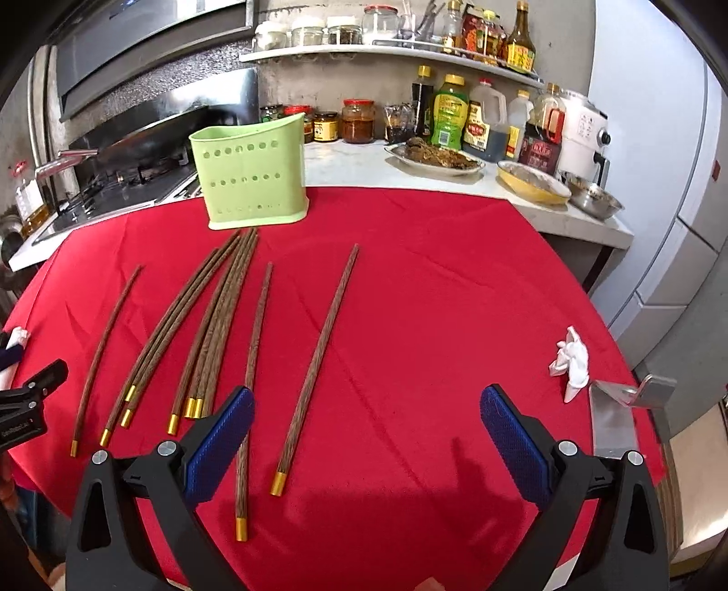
Depth-wise, pixel column 328, row 448 or the red-clothed desk at pixel column 432, row 296: which comes first?
pixel column 328, row 448
For my depth test, please say which of pixel column 154, row 195 and pixel column 229, row 354 is the farther object.
pixel column 154, row 195
From the camera, how far is pixel column 160, row 302? Write numbers in words.
twenty-four centimetres
